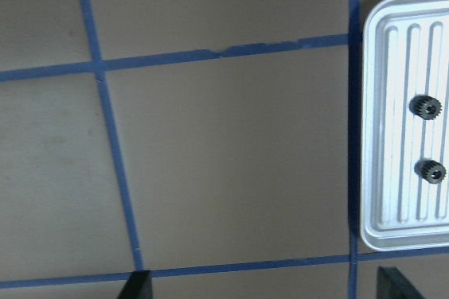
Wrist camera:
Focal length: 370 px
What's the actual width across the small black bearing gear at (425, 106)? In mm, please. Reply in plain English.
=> The small black bearing gear at (425, 106) is approximately 28mm in width.
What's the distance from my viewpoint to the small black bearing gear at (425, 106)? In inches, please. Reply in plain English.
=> The depth of the small black bearing gear at (425, 106) is 13.9in.
